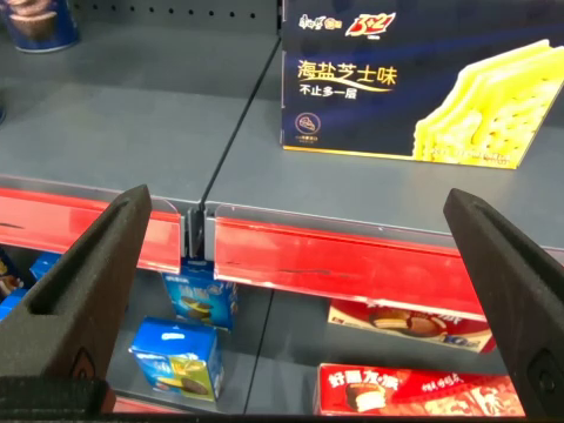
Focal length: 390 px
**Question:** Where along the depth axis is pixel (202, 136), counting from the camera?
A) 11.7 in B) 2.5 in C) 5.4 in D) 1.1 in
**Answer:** A

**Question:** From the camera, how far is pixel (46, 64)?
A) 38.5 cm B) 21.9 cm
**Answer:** A

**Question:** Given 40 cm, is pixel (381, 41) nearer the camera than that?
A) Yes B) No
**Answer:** A

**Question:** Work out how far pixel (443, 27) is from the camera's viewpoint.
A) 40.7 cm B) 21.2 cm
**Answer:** B

